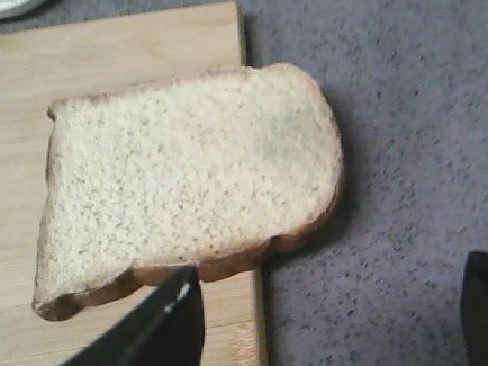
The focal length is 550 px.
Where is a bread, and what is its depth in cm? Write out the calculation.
Position in the image: (210, 169)
Edge pixels: (43, 213), (342, 154)
Size in pixels = sqrt((342 - 43)^2 + (213 - 154)^2) = 305 px
Real size: about 13.7 cm
Distance from the camera = focal length * real size / size in pixels = 550 * 13.7 / 305 = 24.7 cm
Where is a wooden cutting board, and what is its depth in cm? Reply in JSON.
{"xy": [20, 70], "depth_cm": 32.3}
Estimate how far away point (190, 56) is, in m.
0.316
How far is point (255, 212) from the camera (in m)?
0.240
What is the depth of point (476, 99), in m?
0.300
